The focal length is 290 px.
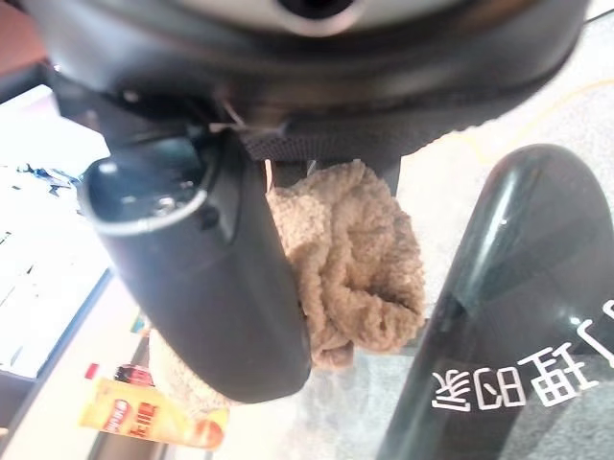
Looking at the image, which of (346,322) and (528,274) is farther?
(528,274)

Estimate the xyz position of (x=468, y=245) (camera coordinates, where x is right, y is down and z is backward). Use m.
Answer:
(0.111, 0.004, -0.204)

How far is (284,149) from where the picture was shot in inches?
2.83

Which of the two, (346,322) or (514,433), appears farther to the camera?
(514,433)

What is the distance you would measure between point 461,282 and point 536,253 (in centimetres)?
4.6

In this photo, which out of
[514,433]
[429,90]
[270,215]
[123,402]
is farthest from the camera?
[123,402]

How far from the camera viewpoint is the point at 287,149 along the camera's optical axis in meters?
0.071

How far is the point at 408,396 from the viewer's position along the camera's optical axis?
19.7 cm

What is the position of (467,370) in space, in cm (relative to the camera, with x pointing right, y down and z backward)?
(9.1, 7.5, -16.8)

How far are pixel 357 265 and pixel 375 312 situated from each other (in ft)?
0.044

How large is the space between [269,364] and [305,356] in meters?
0.011

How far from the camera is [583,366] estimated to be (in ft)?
0.407

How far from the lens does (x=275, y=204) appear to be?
8.5 centimetres

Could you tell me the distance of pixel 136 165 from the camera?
2.19 inches

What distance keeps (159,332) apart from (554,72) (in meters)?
0.095

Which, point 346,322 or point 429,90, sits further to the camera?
point 346,322

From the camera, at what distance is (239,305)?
0.214 ft

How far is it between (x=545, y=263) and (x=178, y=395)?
185 mm

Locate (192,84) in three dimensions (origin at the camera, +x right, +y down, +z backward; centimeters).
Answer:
(-1.9, -2.5, -4.7)

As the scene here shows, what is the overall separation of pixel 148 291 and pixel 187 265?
0.036 ft

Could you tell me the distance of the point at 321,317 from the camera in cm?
7.8

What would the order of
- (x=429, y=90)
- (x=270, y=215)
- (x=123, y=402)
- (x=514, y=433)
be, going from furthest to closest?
(x=123, y=402) > (x=514, y=433) > (x=270, y=215) > (x=429, y=90)

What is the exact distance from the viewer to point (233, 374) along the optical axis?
0.078 metres
